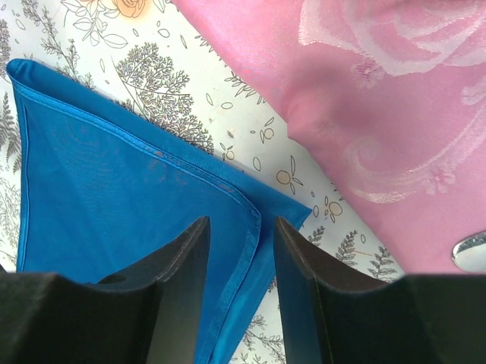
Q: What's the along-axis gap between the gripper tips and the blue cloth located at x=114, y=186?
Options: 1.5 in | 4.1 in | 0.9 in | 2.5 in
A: 2.5 in
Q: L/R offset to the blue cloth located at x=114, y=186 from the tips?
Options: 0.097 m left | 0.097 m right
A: 0.097 m left
